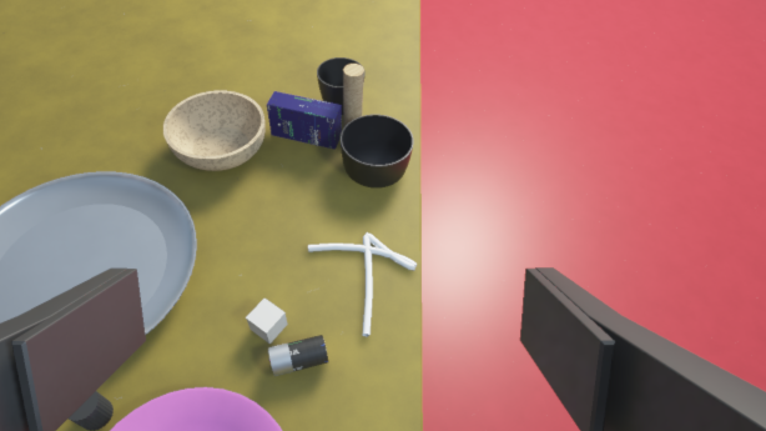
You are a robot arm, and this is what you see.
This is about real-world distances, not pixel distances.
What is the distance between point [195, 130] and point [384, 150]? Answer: Approximately 9.4 inches
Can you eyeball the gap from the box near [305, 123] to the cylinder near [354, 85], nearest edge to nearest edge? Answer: Approximately 0.5 inches
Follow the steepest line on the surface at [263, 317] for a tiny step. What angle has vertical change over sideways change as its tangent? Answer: Approximately 0 degrees
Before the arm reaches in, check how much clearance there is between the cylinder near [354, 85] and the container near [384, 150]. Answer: Approximately 0.7 inches
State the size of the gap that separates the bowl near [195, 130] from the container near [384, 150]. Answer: Approximately 3.6 inches
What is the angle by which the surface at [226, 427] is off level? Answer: Approximately 26 degrees
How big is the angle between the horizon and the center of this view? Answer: Approximately 52 degrees
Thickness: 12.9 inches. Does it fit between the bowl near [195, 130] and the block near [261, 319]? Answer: No
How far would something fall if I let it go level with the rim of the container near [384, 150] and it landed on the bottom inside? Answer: Approximately 1.5 inches
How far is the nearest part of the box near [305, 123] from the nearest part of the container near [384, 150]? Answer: Approximately 0.5 inches
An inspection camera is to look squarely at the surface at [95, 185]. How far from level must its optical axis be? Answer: Approximately 66 degrees
